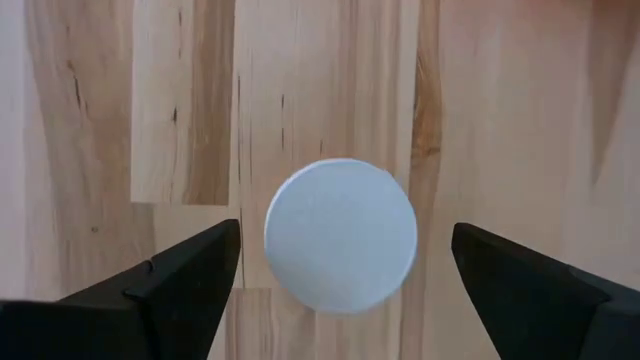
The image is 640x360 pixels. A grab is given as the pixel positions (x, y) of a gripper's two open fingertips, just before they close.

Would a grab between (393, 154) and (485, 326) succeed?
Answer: No

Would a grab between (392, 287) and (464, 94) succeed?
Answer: No

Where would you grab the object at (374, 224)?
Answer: [[260, 278], [396, 163]]

